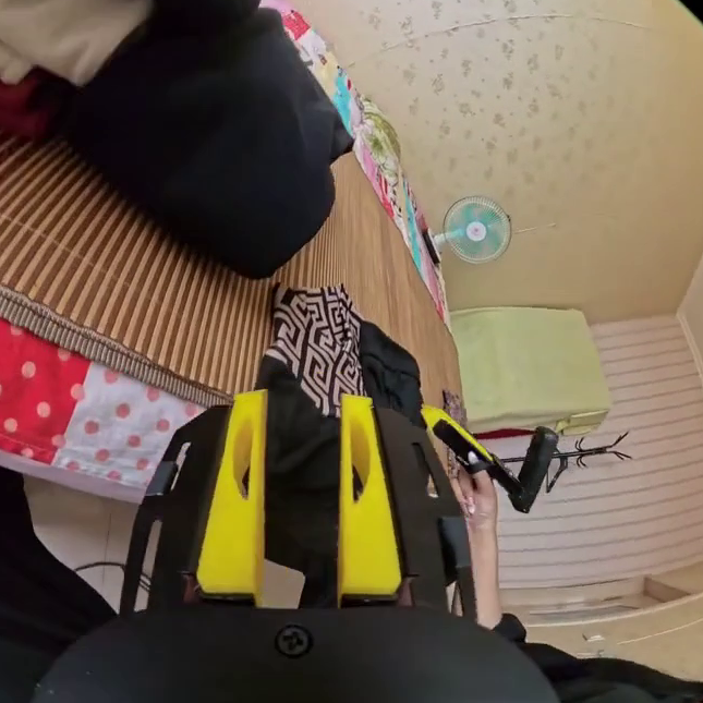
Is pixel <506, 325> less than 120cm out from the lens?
No
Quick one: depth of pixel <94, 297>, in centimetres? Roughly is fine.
About 14cm
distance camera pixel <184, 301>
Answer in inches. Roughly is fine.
About 8in
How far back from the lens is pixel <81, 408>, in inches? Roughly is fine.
About 5in
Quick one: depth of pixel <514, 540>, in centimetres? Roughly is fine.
About 202cm
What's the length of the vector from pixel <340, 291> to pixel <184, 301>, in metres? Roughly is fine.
About 0.28m
